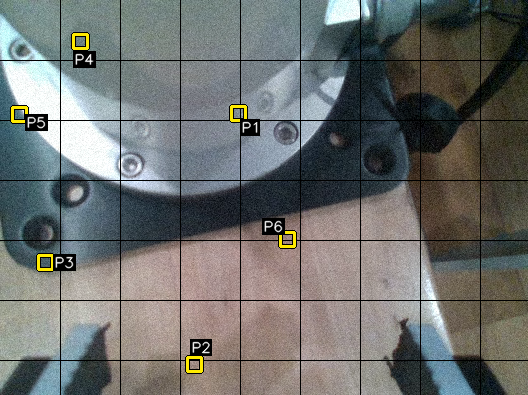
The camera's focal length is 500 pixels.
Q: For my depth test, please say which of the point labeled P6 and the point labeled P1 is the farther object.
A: the point labeled P6
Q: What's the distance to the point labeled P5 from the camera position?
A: 0.178 m
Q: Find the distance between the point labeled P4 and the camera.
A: 0.077 m
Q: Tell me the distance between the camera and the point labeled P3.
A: 0.173 m
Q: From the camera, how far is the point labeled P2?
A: 0.177 m
